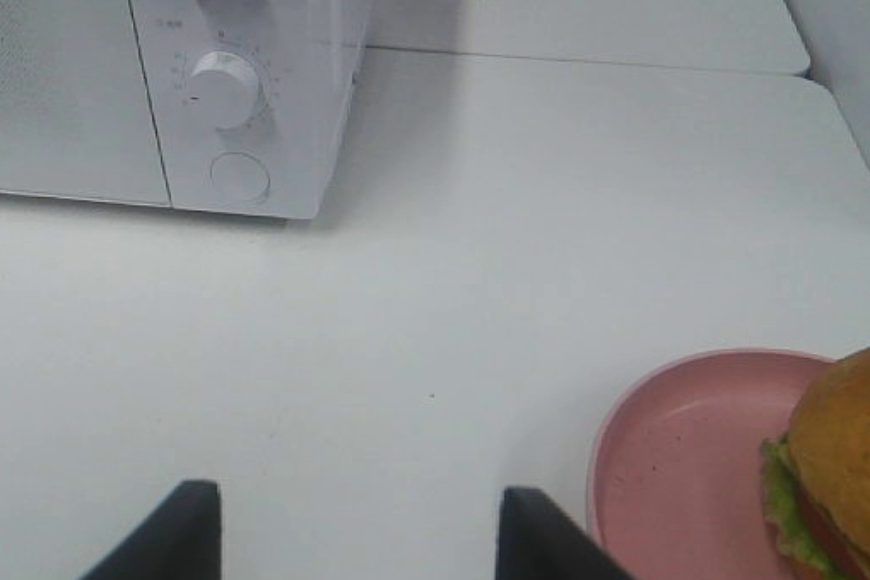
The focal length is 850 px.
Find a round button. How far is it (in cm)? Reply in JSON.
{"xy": [238, 177], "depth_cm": 50.0}
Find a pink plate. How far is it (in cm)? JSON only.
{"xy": [676, 464], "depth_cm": 41.3}
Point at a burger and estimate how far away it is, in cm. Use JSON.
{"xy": [838, 471], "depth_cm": 34.8}
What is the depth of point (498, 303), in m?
0.49
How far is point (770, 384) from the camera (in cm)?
43.2
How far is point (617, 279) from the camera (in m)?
0.50
